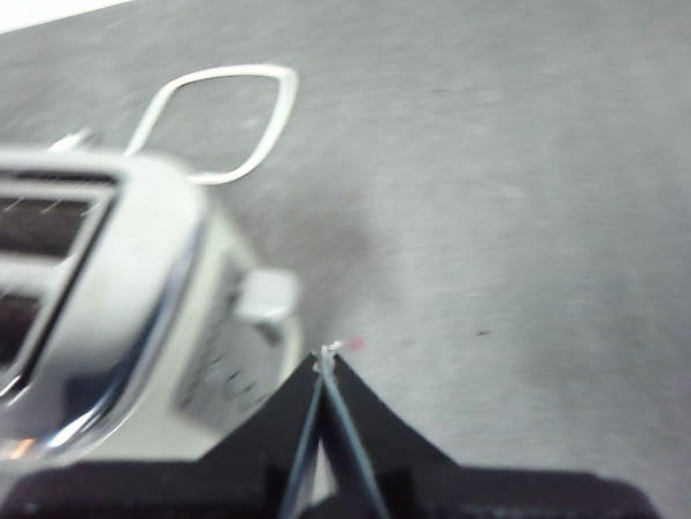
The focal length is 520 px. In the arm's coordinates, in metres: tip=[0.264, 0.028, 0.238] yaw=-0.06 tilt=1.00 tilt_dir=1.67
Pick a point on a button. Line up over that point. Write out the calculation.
Button: pixel (267, 296)
Where the gripper would land: (413, 515)
Gap right in the image ≈ -0.054 m
Gap up in the image ≈ 0.079 m
Image right, in the arm's axes = (cos(yaw), sin(yaw)) = (cos(-0.06), sin(-0.06)) = (0.998, -0.060)
Image up, in the arm's axes = (-sin(yaw), cos(yaw)) = (0.060, 0.998)
Move = gap right * image right + gap up * image up = -0.054 * (0.998, -0.060) + 0.079 * (0.060, 0.998) = (-0.049, 0.082) m
Goal = tip + move = (0.264, 0.028) + (-0.049, 0.082) = (0.215, 0.110) m
Distance to move = sqrt((-0.049)^2 + 0.082^2) = 0.096 m
Lined up to begin with (within 0.02 m)? 0.096 >= 0.02, so no
